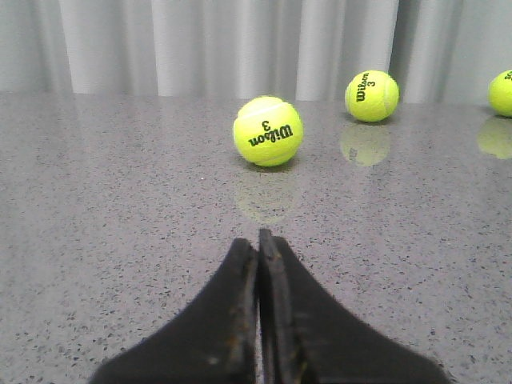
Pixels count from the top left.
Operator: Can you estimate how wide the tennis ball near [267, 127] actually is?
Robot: Around 6.7 cm.
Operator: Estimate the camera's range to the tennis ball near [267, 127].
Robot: Around 35.9 cm.
